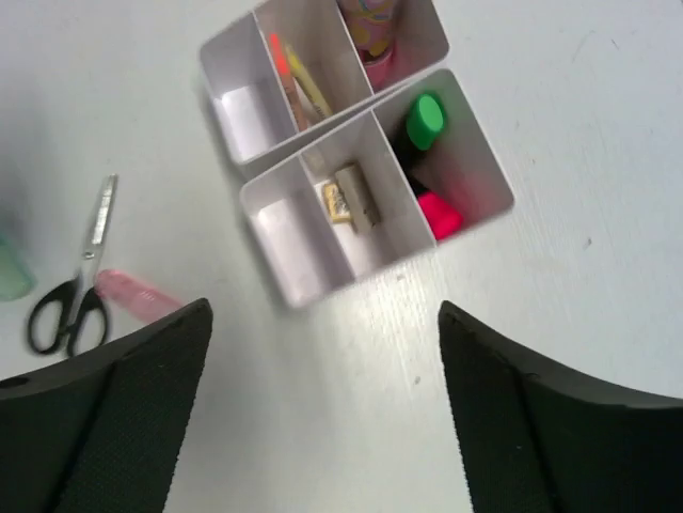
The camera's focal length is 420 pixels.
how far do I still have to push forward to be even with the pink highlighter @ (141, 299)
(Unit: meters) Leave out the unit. 0.107
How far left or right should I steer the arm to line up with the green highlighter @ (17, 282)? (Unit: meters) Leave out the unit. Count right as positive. -0.258
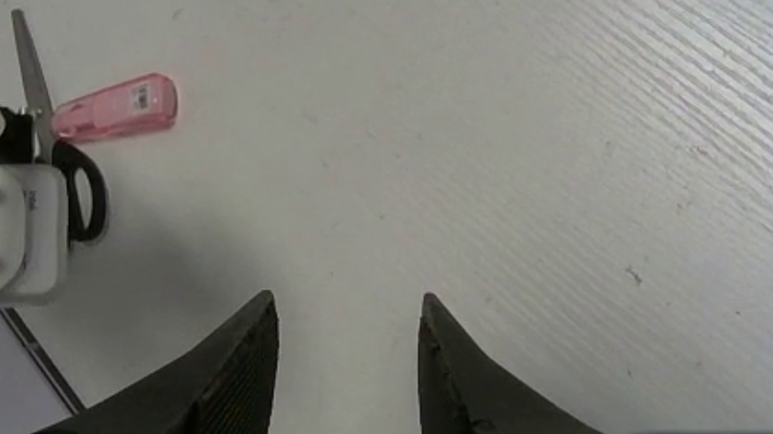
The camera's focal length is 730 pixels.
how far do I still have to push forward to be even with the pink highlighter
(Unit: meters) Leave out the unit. 0.201
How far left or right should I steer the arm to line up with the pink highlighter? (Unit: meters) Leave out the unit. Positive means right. -0.117
